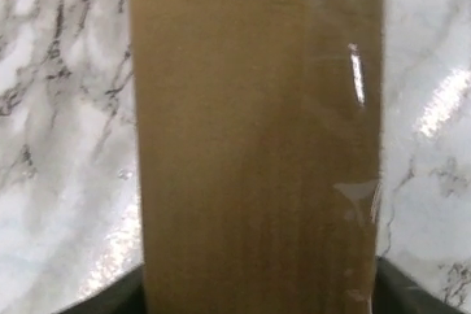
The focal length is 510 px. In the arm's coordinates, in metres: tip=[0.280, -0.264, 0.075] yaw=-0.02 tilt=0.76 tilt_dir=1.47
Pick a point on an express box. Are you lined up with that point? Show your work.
Express box: at (254, 213)
Where the gripper would land if lowered straight down: (268, 268)
Gap right in the picture: about -0.003 m
Gap up in the picture: about 0.023 m
Picture right, in the arm's axes = (cos(yaw), sin(yaw)) = (cos(-0.02), sin(-0.02)) = (1.000, -0.020)
Picture up, in the arm's axes = (-sin(yaw), cos(yaw)) = (0.020, 1.000)
Move = gap right * picture right + gap up * picture up = -0.003 * (1.000, -0.020) + 0.023 * (0.020, 1.000) = (-0.003, 0.023) m
Target = tip + move = (0.280, -0.264) + (-0.003, 0.023) = (0.277, -0.241) m
Length of the move = sqrt((-0.003)^2 + 0.023^2) = 0.023 m
Lined up (within 0.02 m)? 0.023 >= 0.02, so no
